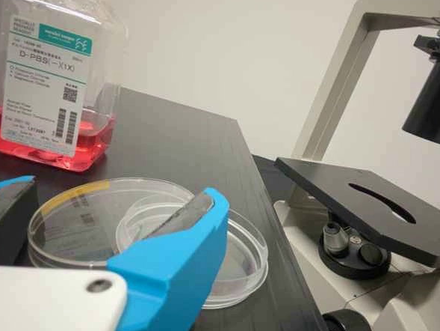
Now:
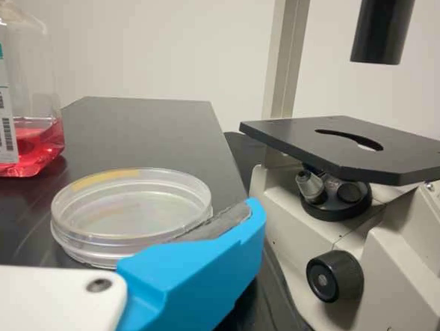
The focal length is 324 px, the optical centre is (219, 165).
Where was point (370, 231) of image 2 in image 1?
[390, 301]
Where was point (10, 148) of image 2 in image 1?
[69, 141]
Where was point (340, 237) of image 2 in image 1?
[354, 296]
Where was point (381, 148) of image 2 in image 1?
[413, 221]
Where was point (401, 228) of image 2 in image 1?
[420, 305]
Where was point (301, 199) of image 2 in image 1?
[319, 247]
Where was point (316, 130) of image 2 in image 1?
[349, 184]
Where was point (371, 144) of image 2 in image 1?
[403, 213]
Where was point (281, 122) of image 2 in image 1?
[314, 165]
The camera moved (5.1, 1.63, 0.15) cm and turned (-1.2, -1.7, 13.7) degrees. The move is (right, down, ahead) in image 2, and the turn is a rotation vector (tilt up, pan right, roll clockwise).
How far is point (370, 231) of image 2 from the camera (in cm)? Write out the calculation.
Match in image 1: (390, 301)
Lens distortion: small
Corrected for the turn = (390, 301) rotated by (1.2, 1.7, -13.7) degrees = (428, 250)
Shift in x = 428 − 370 = 58 px
Pixels from centre = 428 − 219 = 209 px
Depth = (focal length × move right − pixels from centre × move ahead) / shift = (324 × 5.1 − 209 × 0.15) / 58 = (1652.4 − 31.35) / 58 = 1621.05 / 58 = 27.9 cm
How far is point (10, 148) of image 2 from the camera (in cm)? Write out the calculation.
Match in image 1: (69, 141)
Lens distortion: small
Corrected for the turn = (69, 141) rotated by (1.2, 1.7, -13.7) degrees = (78, 169)
Shift in x = 78 − 10 = 68 px
Pixels from centre = 78 − 219 = -141 px
Depth = (focal length × move right − pixels from centre × move ahead) / shift = (324 × 5.1 − (-141) × 0.15) / 68 = (1652.4 − (-21.15)) / 68 = 1673.55 / 68 = 24.6 cm
